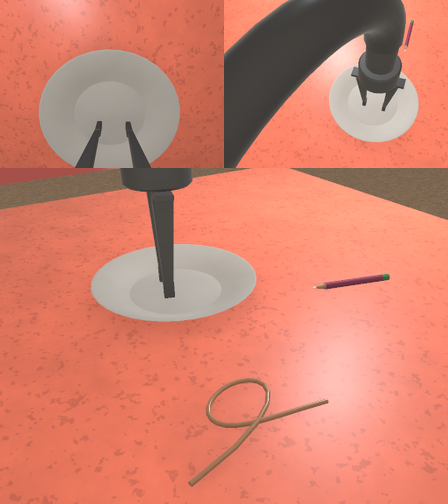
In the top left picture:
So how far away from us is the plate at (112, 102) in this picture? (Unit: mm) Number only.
163

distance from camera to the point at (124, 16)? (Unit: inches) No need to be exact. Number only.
5

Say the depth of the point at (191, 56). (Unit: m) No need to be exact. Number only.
0.15

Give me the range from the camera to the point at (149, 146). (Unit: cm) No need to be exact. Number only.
17

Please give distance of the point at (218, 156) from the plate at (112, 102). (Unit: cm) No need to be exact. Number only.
24

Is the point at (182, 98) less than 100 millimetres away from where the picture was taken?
No.

